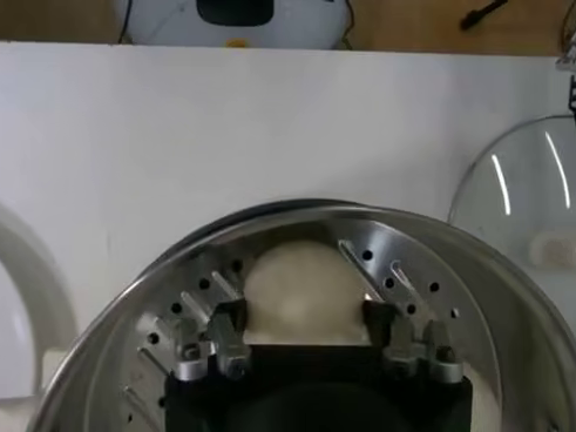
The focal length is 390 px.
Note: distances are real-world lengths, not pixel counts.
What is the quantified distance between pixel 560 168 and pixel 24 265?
57.2 centimetres

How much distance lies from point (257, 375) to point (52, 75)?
354 millimetres

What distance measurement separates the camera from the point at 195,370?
14.2 centimetres

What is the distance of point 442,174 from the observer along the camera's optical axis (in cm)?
42.0

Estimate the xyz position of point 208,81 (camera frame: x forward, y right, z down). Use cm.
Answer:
(38.2, -7.9, -13.3)

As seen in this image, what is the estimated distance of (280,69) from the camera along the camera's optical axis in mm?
394

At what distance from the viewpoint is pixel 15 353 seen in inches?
13.20

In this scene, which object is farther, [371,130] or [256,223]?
[371,130]

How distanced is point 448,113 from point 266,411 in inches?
15.37

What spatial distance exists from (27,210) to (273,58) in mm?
280

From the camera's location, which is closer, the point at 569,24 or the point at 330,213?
the point at 330,213

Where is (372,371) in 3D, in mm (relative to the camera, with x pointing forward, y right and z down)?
(150, 33, 61)

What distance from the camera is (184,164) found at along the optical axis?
378 millimetres

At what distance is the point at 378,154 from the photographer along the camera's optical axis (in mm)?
410

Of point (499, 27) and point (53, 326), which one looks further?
point (499, 27)

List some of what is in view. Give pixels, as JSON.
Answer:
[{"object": "cream-white baozi", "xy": [303, 288]}, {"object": "shiny pot", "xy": [459, 252]}]

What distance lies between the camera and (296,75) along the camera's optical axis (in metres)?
0.40

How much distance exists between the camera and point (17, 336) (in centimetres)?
33.3
